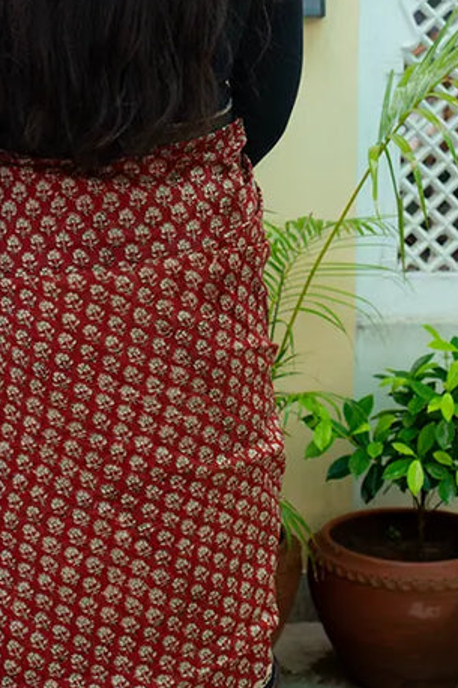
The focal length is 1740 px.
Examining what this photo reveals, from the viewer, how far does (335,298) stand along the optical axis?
3.88 metres

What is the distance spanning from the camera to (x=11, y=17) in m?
2.17

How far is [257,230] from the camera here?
2.44 metres

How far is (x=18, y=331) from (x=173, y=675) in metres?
0.53

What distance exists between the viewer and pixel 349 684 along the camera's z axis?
3734mm

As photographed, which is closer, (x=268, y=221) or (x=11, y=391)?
(x=11, y=391)

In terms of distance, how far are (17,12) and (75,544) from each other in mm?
721

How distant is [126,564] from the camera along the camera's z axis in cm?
238

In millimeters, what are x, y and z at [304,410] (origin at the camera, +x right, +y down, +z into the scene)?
(164, 146, 3843)

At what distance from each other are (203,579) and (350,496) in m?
1.57

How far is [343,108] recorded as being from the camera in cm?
380

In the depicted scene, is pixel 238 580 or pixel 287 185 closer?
pixel 238 580

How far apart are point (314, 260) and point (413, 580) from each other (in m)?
0.76

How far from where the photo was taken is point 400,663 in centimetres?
358

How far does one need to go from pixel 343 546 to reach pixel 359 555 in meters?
0.16

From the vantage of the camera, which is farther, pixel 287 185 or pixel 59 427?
pixel 287 185

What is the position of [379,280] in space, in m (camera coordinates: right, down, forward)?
(0.34, -0.14, 3.94)

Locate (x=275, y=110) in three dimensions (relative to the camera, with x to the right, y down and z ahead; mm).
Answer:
(67, -337, 2498)

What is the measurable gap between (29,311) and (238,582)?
50cm

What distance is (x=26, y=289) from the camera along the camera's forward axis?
2304mm

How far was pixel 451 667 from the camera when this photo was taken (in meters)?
3.62
